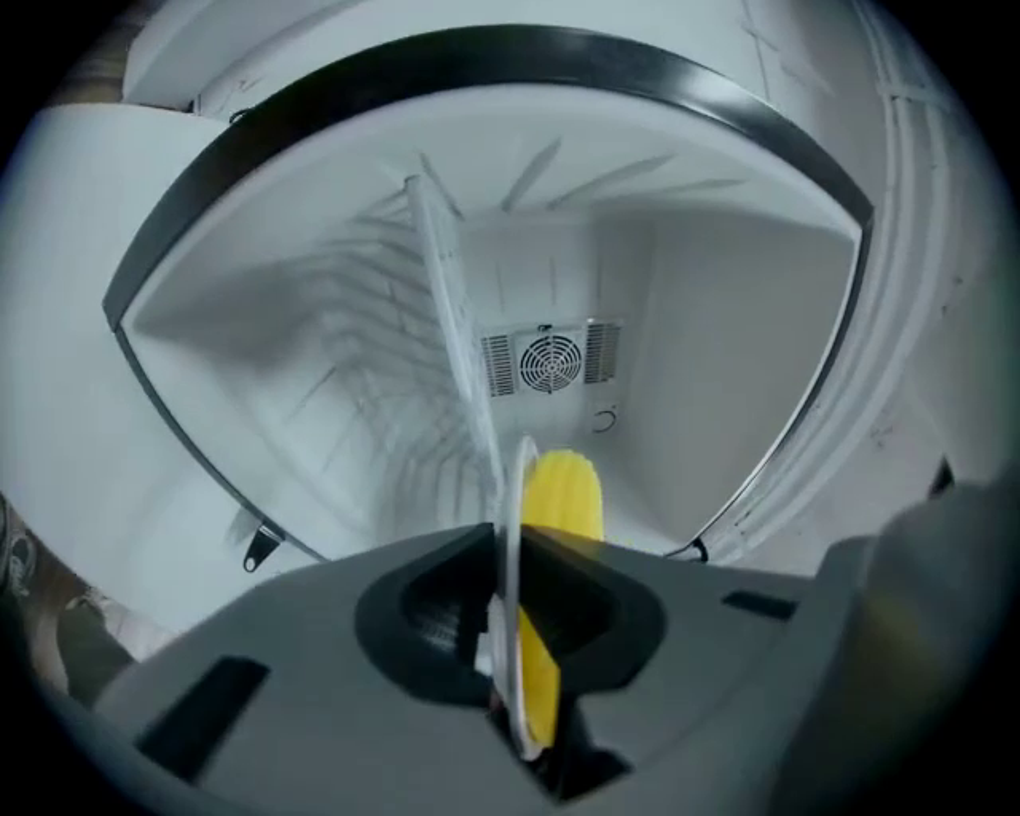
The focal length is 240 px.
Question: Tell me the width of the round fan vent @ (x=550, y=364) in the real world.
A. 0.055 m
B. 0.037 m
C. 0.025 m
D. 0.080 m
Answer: D.

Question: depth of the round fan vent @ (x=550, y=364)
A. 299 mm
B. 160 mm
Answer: A.

